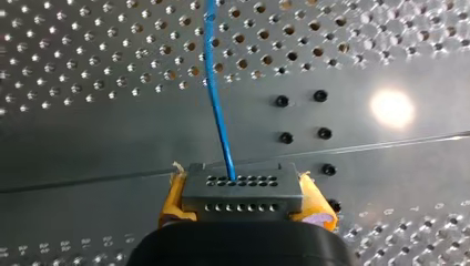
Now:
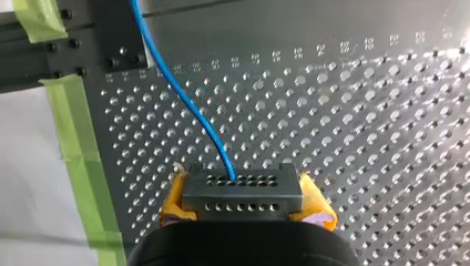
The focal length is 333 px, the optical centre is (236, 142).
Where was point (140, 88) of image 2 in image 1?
out of view
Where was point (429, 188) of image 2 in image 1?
out of view
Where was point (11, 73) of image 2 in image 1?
out of view
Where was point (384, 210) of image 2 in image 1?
out of view
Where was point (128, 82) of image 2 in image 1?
out of view
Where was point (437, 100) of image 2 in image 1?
out of view
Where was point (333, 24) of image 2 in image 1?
[28, 230]
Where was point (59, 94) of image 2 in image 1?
out of view
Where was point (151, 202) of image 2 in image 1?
out of view
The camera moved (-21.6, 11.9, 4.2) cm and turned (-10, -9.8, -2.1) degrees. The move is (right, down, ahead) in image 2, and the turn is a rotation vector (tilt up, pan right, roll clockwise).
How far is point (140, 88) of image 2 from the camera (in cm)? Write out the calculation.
In image 1: out of view, so can't triangulate
Depth ≈ 35.3 cm
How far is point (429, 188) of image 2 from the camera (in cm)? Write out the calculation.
In image 1: out of view, so can't triangulate
Depth ≈ 31.0 cm
